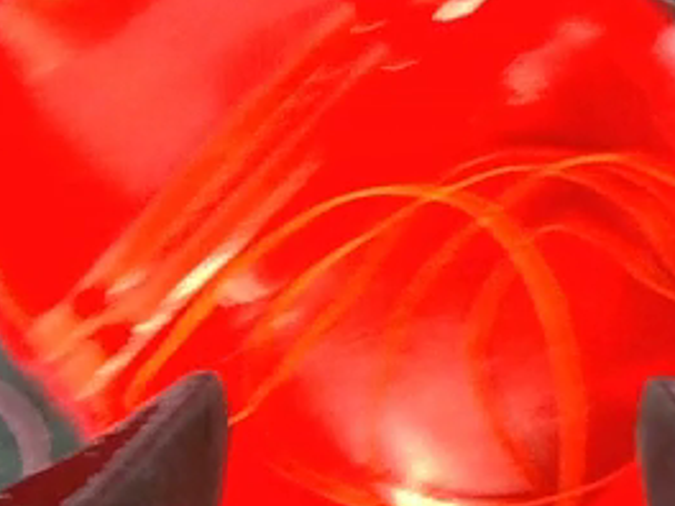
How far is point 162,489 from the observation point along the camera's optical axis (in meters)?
0.118

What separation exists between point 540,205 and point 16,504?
18.2 centimetres

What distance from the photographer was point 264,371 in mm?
286

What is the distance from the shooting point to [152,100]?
29.1 cm

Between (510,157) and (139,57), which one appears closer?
(510,157)

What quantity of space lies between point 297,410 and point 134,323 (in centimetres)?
8.2

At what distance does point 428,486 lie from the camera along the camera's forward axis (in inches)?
10.87

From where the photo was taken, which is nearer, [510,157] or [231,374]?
[510,157]

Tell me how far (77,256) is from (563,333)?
0.137 metres

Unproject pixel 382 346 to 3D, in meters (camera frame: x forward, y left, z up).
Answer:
(0.275, -0.013, -0.026)

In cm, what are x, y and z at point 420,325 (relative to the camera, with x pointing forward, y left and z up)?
(27.1, -2.3, -2.0)

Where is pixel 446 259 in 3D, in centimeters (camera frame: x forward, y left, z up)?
(26.7, -2.9, -0.2)

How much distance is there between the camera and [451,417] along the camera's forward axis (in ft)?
0.891

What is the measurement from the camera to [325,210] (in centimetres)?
26.9

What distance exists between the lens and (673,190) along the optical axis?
0.796 feet

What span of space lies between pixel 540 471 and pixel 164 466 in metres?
0.167

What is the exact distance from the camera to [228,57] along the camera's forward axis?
28.2 centimetres

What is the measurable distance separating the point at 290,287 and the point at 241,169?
81mm

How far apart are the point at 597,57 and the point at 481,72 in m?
0.029

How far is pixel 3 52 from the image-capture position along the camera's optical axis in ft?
1.000
